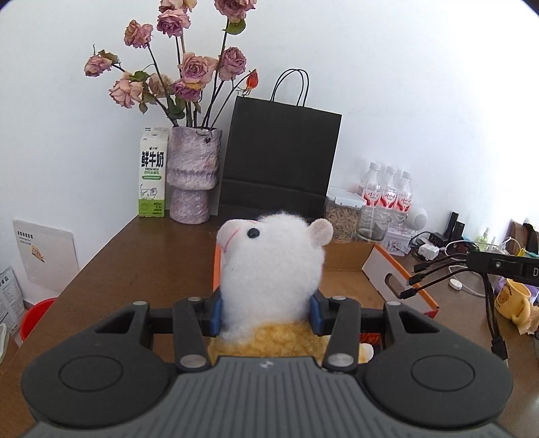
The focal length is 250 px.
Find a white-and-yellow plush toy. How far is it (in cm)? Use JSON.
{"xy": [270, 266], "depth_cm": 12.2}
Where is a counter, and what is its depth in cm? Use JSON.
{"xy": [135, 259], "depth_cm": 43.0}
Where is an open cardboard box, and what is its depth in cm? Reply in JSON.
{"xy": [350, 270], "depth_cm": 52.1}
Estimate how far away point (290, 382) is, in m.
0.051
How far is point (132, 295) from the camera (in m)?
0.341
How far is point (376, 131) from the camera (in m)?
0.655
